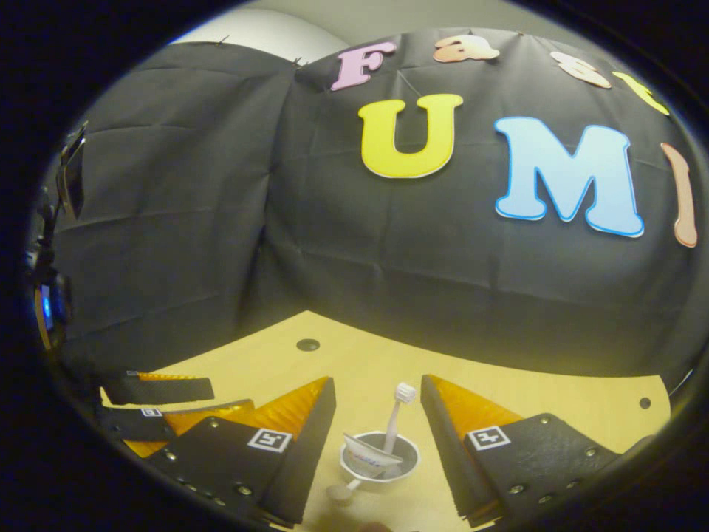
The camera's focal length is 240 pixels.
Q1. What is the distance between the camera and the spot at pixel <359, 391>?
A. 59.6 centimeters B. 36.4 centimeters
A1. B. 36.4 centimeters

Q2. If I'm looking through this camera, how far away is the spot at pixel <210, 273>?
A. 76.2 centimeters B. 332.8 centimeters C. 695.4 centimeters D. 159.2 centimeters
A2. A. 76.2 centimeters

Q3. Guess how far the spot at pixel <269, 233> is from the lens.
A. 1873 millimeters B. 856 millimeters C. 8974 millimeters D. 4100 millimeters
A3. B. 856 millimeters

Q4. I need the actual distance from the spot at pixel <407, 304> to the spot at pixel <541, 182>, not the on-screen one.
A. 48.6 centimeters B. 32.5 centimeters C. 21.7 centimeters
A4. A. 48.6 centimeters

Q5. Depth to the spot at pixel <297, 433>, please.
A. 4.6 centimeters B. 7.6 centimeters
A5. B. 7.6 centimeters

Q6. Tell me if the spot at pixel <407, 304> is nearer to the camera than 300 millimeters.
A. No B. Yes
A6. A. No

